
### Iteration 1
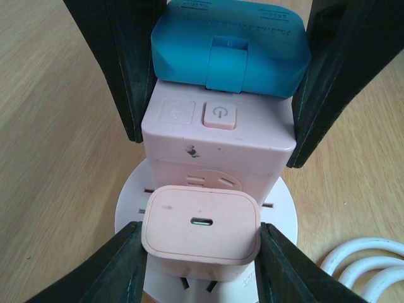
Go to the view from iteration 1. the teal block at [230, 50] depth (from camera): 93 millimetres
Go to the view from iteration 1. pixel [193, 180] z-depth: 111 millimetres

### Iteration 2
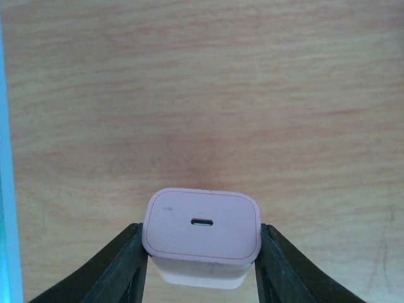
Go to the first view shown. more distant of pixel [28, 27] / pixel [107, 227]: Pixel [28, 27]

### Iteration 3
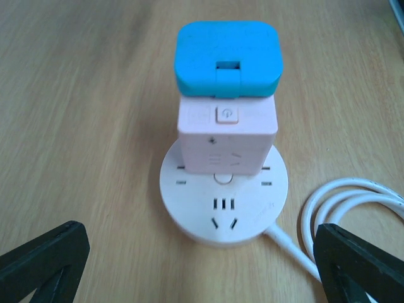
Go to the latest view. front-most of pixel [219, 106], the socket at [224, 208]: Pixel [219, 106]
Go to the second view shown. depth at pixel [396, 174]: 128 millimetres

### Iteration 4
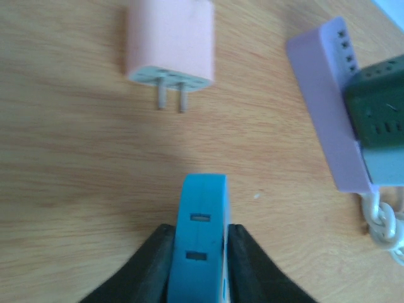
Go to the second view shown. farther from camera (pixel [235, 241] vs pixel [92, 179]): Pixel [92, 179]
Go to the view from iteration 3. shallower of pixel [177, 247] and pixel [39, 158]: Pixel [177, 247]
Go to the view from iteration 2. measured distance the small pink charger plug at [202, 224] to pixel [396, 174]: 110 millimetres
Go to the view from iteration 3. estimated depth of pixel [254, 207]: 181 millimetres
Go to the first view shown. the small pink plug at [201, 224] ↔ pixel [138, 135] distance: 45 millimetres
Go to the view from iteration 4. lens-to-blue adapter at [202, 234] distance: 83 millimetres
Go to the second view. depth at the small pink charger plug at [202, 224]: 90 millimetres
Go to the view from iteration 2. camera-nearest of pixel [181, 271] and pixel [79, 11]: Pixel [181, 271]
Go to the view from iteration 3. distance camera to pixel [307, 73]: 277 millimetres
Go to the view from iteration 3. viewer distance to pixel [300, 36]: 305 millimetres
